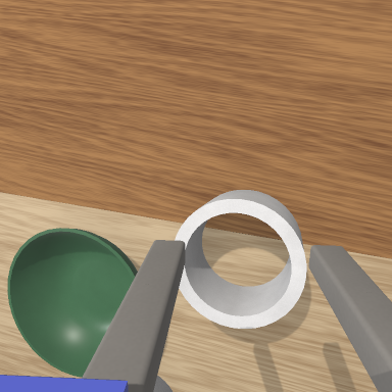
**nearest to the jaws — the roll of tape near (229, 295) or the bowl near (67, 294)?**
The roll of tape is the closer one.

